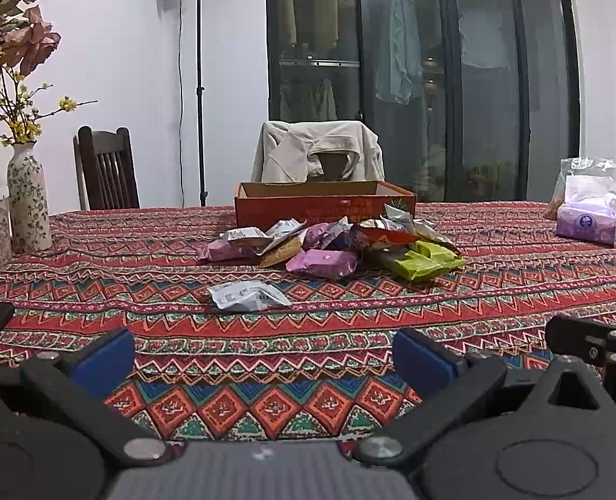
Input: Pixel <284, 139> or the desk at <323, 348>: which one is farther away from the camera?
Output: Of pixel <284, 139> and the desk at <323, 348>, the camera is farther from pixel <284, 139>.
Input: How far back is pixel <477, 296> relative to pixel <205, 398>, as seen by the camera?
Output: The range offset of pixel <477, 296> beyond pixel <205, 398> is 175 millimetres.
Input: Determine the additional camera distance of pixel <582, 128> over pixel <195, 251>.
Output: The depth of pixel <582, 128> exceeds that of pixel <195, 251> by 1846 millimetres.
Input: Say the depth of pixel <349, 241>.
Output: The estimated depth of pixel <349, 241> from the camera is 524 millimetres.
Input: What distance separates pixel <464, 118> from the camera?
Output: The z-distance from the camera to pixel <464, 118> is 2414 millimetres.
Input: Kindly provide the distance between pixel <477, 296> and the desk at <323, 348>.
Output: The segment joining pixel <477, 296> and the desk at <323, 348> has a length of 212 millimetres.
